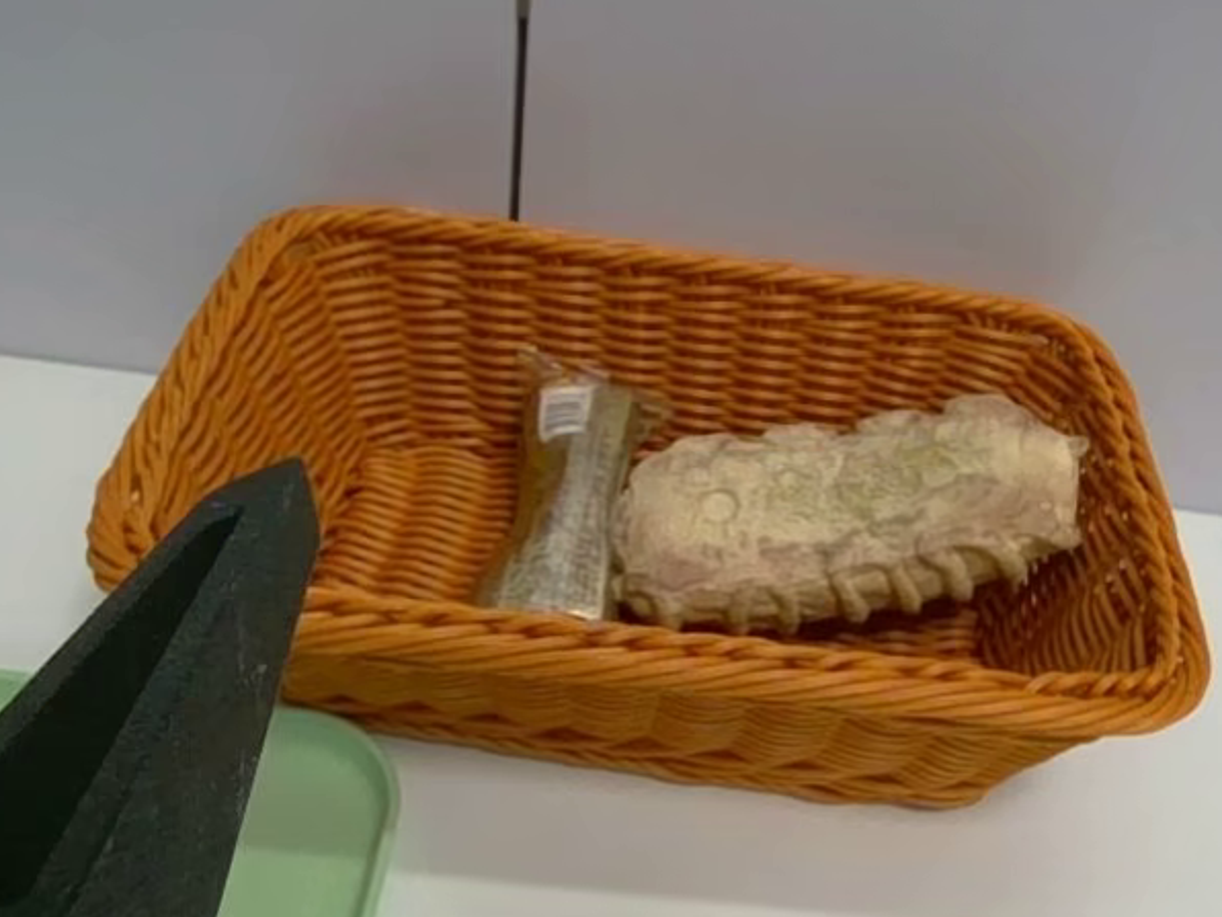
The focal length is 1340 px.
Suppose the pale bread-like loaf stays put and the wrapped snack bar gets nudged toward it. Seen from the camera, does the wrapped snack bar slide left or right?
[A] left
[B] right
[B] right
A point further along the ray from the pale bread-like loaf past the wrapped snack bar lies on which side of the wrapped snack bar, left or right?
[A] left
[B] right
[A] left
